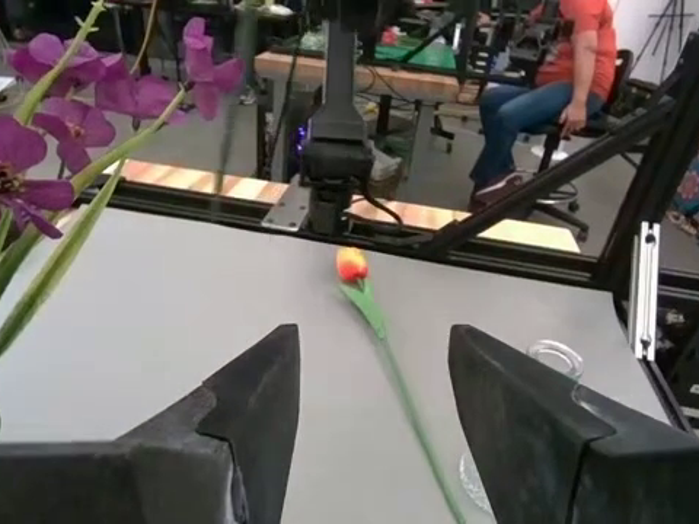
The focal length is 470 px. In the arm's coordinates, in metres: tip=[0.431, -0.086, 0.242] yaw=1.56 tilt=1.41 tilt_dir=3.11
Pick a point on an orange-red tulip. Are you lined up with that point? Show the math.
Orange-red tulip: pixel (351, 265)
Spot straight below the gripper: below the image
Error right in the image ~ 0.034 m
Error up in the image ~ 0.395 m
Image right, in the arm's axes = (cos(yaw), sin(yaw)) = (cos(1.56), sin(1.56)) = (0.011, 1.000)
Image up, in the arm's axes = (-sin(yaw), cos(yaw)) = (-1.000, 0.011)
Move = error right * image right + error up * image up = 0.034 * (0.011, 1.000) + 0.395 * (-1.000, 0.011) = (-0.395, 0.038) m
Target = tip + move = (0.431, -0.086) + (-0.395, 0.038) = (0.036, -0.048) m
Distance to move = sqrt((-0.395)**2 + 0.038**2) = 0.397 m
Lined up (within 0.02 m)? 0.397 >= 0.02, so no
